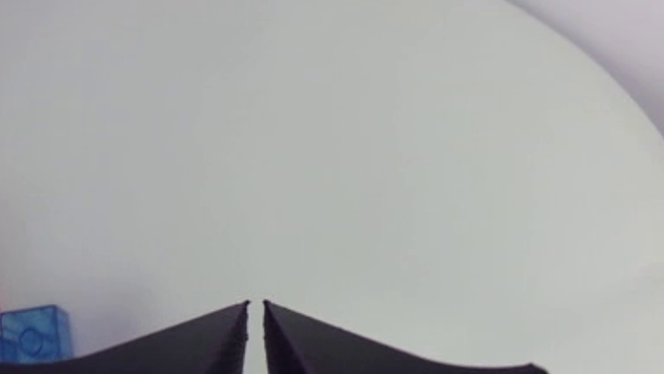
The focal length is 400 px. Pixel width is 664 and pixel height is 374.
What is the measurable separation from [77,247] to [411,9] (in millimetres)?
354

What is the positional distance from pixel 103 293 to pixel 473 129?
0.278m

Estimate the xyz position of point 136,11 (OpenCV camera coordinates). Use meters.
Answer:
(-0.150, -0.145, 0.267)

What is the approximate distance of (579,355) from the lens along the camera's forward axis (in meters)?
0.230

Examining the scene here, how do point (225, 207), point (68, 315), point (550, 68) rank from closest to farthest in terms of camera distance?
point (68, 315) < point (225, 207) < point (550, 68)

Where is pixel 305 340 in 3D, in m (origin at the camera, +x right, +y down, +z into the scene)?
(-0.005, 0.033, 0.082)

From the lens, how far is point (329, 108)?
0.264 metres

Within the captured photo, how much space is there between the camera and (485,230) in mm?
253

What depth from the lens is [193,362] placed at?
0.063 meters

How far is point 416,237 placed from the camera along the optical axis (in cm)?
23.4

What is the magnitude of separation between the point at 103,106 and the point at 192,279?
0.418ft

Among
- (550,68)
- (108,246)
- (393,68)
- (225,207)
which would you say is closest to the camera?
(108,246)

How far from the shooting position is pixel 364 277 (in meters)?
0.212

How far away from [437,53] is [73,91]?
0.296 meters

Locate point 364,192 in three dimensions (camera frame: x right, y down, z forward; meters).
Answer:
(0.019, 0.003, 0.239)

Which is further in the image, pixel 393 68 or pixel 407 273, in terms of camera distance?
pixel 393 68

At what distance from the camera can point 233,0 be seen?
0.982 ft

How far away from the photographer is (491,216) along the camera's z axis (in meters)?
0.261

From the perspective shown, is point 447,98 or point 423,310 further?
point 447,98

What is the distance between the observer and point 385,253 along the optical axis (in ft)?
0.733

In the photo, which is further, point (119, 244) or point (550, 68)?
point (550, 68)

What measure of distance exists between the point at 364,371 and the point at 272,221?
0.156 m

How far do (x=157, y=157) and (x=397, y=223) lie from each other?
14.6 centimetres
